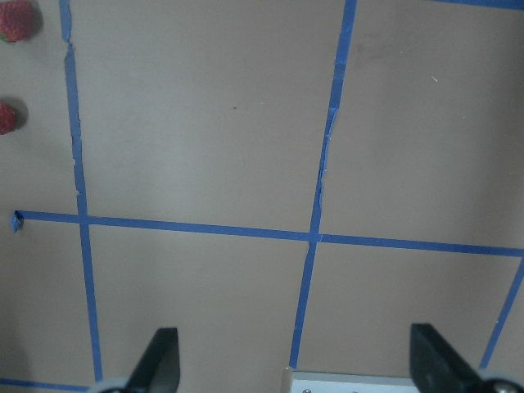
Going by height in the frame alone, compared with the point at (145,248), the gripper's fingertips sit lower.
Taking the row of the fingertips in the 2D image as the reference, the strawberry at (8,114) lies above it.
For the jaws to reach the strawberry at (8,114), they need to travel 0.245 m left, 0.114 m up and 0.193 m forward.
